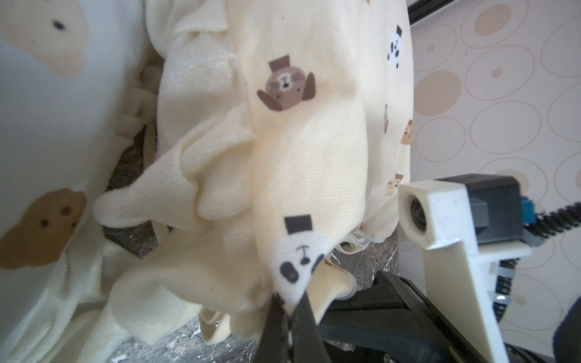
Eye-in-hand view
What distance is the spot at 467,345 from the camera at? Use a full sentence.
Seen from the camera, the spot at 467,345 lies at a depth of 10.6 centimeters.

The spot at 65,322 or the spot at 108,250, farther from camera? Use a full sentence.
Given the spot at 65,322 and the spot at 108,250, the farther one from the lens is the spot at 108,250.

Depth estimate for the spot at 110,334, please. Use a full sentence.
The depth at the spot at 110,334 is 12.4 centimeters.

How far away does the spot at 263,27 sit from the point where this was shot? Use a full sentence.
The spot at 263,27 sits 10.1 centimeters from the camera.

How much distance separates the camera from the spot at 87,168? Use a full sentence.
The depth of the spot at 87,168 is 10.6 centimeters.

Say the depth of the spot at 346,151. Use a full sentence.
The range from the camera to the spot at 346,151 is 9.1 centimeters.

